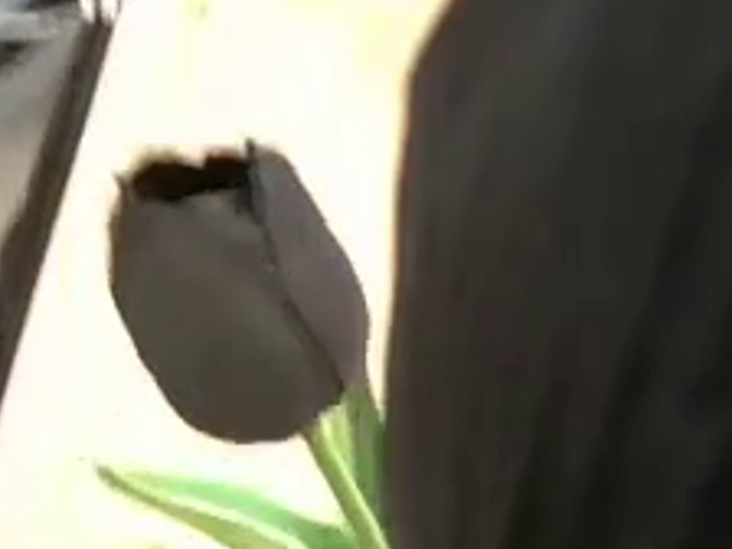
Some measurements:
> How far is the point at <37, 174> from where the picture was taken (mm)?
617 millimetres
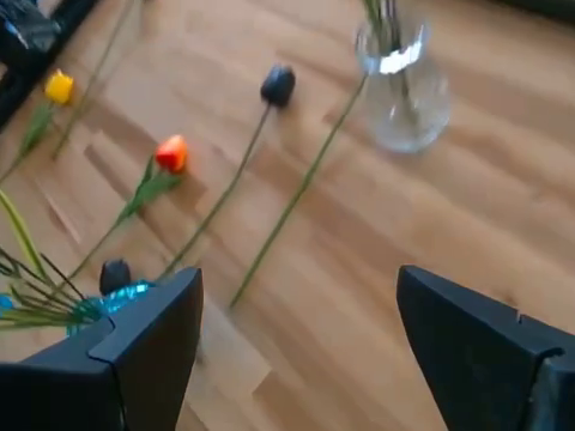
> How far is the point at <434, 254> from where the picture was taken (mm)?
342 millimetres
